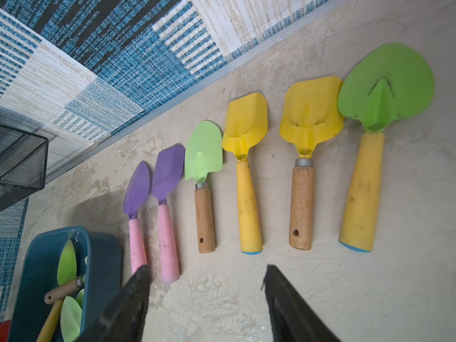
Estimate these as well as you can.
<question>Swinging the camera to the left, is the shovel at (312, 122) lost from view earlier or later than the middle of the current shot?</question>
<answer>Earlier</answer>
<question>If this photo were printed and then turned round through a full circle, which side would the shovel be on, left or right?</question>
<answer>Right</answer>
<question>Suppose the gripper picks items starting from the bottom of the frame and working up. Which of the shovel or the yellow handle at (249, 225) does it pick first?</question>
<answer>The yellow handle</answer>
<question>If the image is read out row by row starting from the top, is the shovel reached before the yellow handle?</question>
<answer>Yes</answer>
